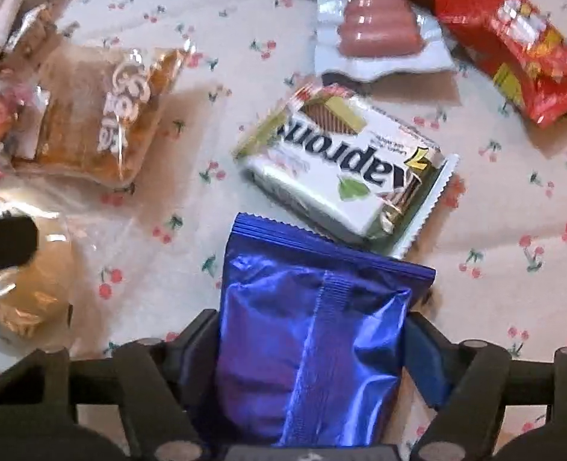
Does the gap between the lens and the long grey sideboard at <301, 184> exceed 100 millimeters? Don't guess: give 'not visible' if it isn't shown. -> not visible
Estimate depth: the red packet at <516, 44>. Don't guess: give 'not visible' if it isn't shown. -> about 193 millimeters
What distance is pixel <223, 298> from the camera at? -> about 142 millimeters
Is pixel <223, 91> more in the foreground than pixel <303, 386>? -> no
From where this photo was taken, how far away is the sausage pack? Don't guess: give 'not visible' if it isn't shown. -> about 211 millimeters
